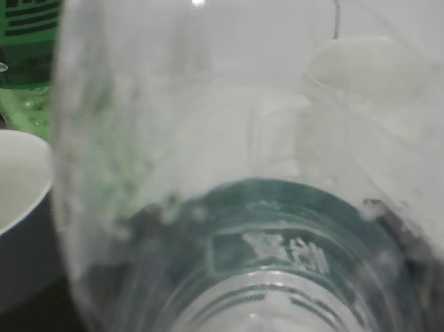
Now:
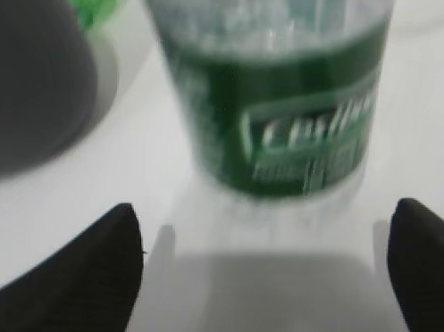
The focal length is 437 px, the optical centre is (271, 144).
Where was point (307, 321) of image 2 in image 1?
out of view
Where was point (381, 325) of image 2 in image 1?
out of view
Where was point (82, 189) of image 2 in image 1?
out of view
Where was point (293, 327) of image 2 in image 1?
out of view
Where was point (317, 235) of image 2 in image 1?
out of view
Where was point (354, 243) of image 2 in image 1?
out of view
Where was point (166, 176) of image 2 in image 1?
out of view
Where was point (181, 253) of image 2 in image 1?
out of view
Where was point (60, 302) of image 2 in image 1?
on the gripper
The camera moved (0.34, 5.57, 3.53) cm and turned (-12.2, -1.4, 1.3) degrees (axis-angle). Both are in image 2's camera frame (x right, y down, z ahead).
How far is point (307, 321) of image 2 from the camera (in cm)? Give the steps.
Match in image 1: out of view, so can't triangulate
Depth ≈ 12.0 cm
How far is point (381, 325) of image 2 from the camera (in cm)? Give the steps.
Match in image 1: out of view, so can't triangulate
Depth ≈ 11.8 cm
